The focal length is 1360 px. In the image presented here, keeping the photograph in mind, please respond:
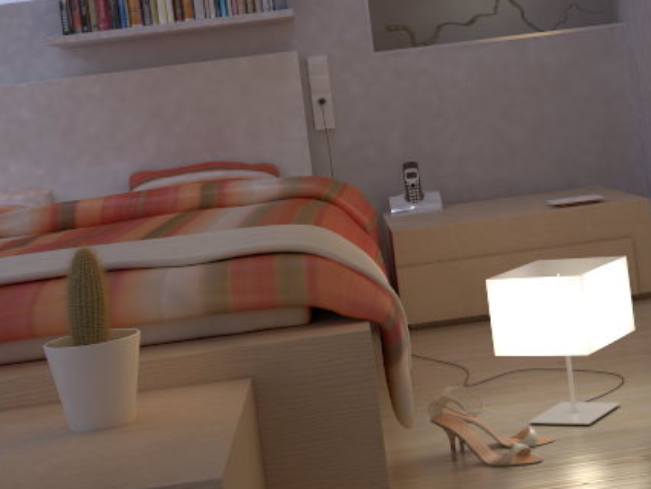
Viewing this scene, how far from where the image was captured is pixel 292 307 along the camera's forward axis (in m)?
2.46

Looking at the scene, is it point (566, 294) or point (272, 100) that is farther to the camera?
point (272, 100)

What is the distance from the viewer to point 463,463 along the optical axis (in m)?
2.76

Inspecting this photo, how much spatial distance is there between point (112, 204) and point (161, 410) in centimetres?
214

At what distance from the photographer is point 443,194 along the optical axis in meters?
5.33

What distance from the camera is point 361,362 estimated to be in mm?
2333

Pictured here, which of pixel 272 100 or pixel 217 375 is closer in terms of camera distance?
pixel 217 375

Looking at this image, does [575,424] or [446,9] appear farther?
[446,9]

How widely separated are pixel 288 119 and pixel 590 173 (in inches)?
48.0

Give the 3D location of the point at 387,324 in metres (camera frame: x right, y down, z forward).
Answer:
(0.11, 0.14, 2.41)

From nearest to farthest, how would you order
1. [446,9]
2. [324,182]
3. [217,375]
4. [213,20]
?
[217,375] < [324,182] < [213,20] < [446,9]

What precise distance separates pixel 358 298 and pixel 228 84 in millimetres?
2896

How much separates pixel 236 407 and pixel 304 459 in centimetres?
29

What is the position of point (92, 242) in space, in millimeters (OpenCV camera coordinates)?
(-550, -8, 3270)

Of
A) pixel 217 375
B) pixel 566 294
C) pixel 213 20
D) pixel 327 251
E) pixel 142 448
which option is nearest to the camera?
pixel 142 448

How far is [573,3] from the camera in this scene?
17.6ft

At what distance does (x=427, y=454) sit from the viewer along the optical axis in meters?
2.87

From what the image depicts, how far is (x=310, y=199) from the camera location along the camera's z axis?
422cm

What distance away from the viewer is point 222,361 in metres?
2.33

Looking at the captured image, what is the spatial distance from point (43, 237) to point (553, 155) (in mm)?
2286

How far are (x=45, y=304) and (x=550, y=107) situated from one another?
10.7 ft

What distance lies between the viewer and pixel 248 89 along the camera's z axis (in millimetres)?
5200

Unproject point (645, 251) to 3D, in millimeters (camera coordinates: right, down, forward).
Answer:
(1052, 24, 4411)
